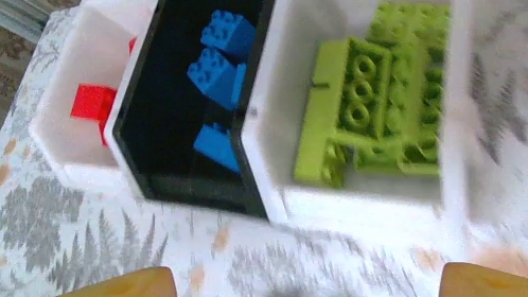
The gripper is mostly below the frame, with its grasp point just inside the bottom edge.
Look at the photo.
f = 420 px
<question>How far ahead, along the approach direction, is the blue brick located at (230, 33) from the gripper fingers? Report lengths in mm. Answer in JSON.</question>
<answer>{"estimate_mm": 267}</answer>
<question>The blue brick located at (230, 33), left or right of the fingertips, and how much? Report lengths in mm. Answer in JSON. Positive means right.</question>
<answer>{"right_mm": -58}</answer>
